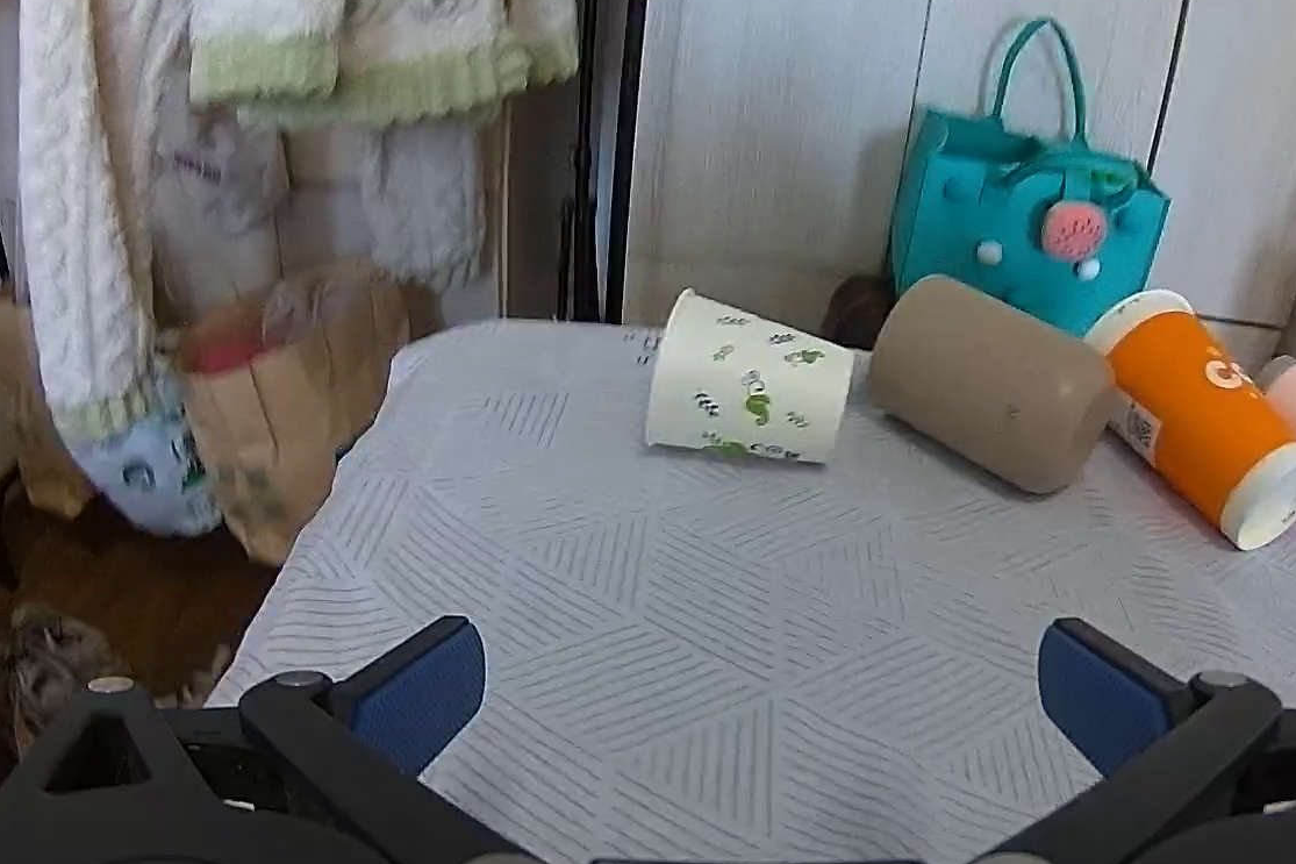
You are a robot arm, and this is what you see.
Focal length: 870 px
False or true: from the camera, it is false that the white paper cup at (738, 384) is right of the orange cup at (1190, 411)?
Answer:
true
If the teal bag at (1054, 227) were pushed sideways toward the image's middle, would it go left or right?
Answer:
left
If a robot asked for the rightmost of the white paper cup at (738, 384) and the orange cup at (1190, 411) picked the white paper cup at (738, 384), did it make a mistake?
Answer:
yes
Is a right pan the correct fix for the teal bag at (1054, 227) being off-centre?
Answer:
yes
